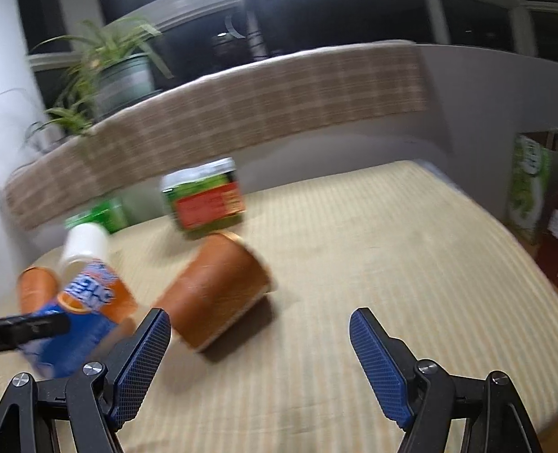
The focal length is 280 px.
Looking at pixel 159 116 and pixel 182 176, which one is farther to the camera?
pixel 159 116

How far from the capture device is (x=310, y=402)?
151 millimetres

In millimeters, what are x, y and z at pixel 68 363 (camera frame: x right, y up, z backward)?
(-162, -106, -149)

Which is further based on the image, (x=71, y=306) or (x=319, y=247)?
(x=319, y=247)

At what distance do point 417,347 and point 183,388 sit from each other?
0.573 feet

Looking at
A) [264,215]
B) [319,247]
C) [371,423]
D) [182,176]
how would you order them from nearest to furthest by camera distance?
[371,423], [319,247], [182,176], [264,215]

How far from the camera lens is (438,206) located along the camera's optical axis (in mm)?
289

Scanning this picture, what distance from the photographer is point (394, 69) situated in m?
0.37

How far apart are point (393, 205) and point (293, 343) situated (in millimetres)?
206

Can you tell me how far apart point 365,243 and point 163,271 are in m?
0.23

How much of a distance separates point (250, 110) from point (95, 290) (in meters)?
0.33

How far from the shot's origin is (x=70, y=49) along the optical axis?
73.7 cm

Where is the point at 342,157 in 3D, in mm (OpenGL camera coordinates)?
(108, 116, -450)

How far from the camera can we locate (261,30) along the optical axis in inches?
36.36

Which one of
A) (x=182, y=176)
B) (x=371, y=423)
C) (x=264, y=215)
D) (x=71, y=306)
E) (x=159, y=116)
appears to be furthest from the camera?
(x=159, y=116)

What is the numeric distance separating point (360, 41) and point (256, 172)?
97.7cm

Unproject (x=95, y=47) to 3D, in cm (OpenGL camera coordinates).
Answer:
(-37.9, 38.9, -40.1)

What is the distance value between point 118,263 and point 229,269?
246 mm

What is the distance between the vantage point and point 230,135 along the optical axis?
16.43 inches

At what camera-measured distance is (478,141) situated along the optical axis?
17.59 inches

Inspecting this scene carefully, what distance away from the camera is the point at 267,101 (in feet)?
1.29

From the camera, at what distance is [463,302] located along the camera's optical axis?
0.18 m

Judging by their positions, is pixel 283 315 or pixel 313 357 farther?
pixel 283 315
